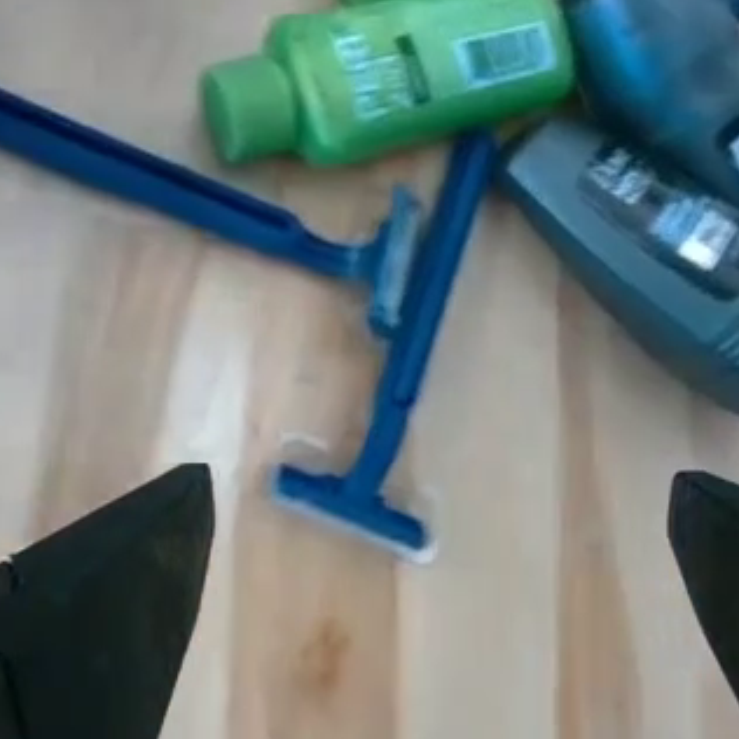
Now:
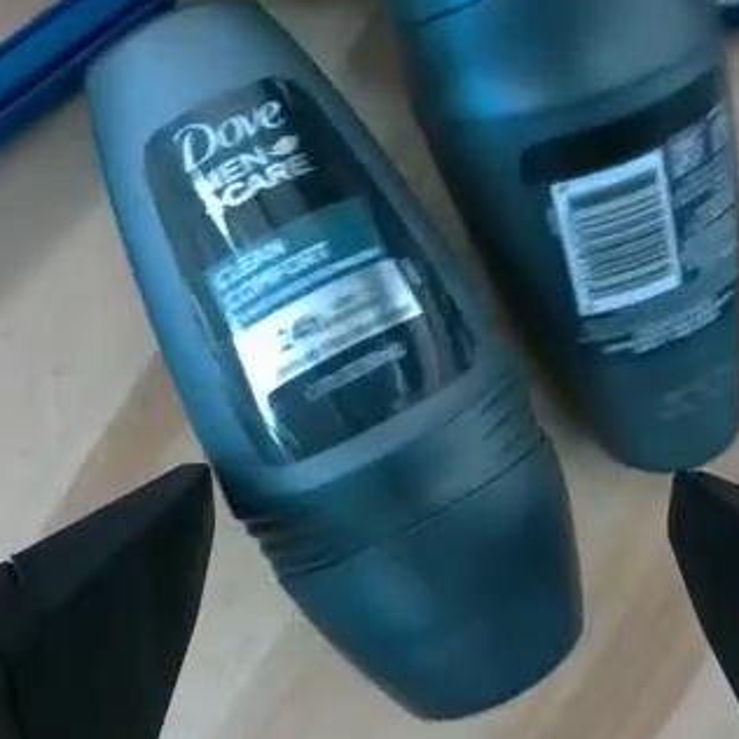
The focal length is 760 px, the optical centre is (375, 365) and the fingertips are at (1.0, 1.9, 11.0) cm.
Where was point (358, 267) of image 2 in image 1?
[708, 204]
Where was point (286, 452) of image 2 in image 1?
[730, 294]
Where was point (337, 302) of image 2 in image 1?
[714, 220]
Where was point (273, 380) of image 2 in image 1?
[711, 263]
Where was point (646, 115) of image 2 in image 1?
out of view
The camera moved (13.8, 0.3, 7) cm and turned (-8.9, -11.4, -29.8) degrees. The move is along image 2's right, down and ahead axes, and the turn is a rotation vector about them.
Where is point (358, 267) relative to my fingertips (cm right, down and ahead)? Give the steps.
Same point in image 1: (708, 204)
Lens distortion: small
Corrected for the turn = (708, 204) rotated by (8.9, 11.4, 29.8) degrees = (992, 316)
Disparity in x = 992 - 358 = 634 px
Pixels from centre = 992 - 375 = 617 px
Depth = (focal length * move right - pixels from centre * move ahead) / disparity = (760 * 13.8 - 617 * 7) / 634 = (10488 - 4319) / 634 = 6169 / 634 = 9.7 cm
Right of the camera = (x - centre x) * depth / focal length = (358 - 375) * 9.7 / 760 = -0.2 cm
Down from the camera = (y - centre y) * depth / focal length = (267 - 365) * 9.7 / 760 = -1.3 cm
From the fingertips = (right, down, depth) - fingertips = (-0.2, -1.3, 9.7) - (1.0, 1.9, 11.0) = (-1.2, -3.2, -1.3) cm
Would closing now pinch that exact spot? no
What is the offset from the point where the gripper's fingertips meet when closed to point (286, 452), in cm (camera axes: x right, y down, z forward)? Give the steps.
Same point in image 1: (730, 294)
Lens distortion: small
Corrected for the turn = (730, 294) rotated by (8.9, 11.4, 29.8) degrees = (952, 417)
Disparity in x = 952 - 286 = 666 px
Pixels from centre = 952 - 375 = 577 px
Depth = (focal length * move right - pixels from centre * move ahead) / disparity = (760 * 13.8 - 577 * 7) / 666 = (10488 - 4039) / 666 = 6449 / 666 = 9.7 cm
Right of the camera = (x - centre x) * depth / focal length = (286 - 375) * 9.7 / 760 = -1.1 cm
Down from the camera = (y - centre y) * depth / focal length = (452 - 365) * 9.7 / 760 = 1.1 cm
From the fingertips = (right, down, depth) - fingertips = (-1.1, 1.1, 9.7) - (1.0, 1.9, 11.0) = (-2.1, -0.8, -1.3) cm
Would closing now pinch that exact spot? maybe
